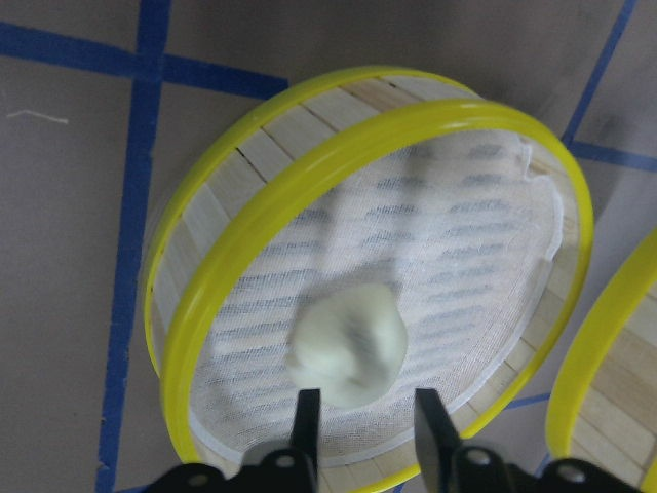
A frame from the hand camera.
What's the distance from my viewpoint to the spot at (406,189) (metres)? 0.214 metres from the camera.
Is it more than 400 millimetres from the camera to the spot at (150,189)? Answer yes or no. no
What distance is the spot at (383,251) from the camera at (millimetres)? Approximately 226 millimetres.
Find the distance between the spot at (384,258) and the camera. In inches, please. About 9.0 inches from the camera.
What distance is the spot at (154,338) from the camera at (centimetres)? About 19.6 centimetres.
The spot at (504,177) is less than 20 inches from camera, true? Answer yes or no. yes
